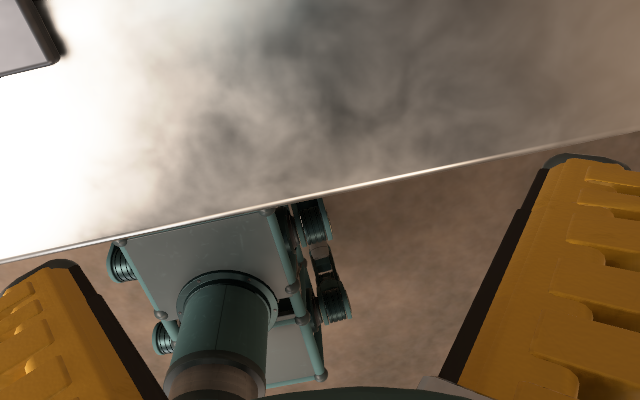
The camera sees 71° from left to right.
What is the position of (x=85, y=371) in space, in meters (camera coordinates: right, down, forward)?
(-0.040, 0.029, 0.076)

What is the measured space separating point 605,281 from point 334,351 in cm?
173.4

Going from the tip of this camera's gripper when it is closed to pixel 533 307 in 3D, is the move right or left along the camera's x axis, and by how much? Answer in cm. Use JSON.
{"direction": "right", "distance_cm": 3.4}

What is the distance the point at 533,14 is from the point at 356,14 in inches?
4.37

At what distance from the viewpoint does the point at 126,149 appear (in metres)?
0.311

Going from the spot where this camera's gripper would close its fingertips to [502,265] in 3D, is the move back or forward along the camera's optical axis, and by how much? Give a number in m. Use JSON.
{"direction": "back", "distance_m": 0.037}

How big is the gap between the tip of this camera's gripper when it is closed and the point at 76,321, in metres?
0.055

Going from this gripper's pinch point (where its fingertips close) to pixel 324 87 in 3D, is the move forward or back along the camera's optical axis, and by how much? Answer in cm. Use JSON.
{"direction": "forward", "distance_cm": 17.9}

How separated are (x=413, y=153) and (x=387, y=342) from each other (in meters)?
1.500

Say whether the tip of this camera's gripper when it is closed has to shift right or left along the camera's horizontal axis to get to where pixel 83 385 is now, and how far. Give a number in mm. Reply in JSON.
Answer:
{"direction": "left", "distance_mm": 37}

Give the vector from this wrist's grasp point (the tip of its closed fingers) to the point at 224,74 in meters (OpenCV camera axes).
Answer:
(-0.060, -0.095, 0.171)

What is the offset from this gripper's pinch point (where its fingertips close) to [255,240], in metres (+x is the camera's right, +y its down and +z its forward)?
(-0.114, 0.058, 0.686)

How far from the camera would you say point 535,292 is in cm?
7.1

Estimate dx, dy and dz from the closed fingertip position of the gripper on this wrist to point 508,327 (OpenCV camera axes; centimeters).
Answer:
(3.0, 0.4, -5.1)

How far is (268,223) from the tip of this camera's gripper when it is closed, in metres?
0.675

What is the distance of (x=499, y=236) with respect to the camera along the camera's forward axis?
146.4cm

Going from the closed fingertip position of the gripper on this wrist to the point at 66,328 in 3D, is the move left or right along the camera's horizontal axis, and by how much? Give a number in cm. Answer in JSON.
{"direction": "left", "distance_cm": 4.7}

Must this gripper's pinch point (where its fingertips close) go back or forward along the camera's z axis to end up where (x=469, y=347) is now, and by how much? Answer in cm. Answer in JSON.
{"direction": "back", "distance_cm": 5.0}

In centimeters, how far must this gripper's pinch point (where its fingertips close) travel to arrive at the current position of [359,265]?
139.8

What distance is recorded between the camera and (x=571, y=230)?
8.0 centimetres
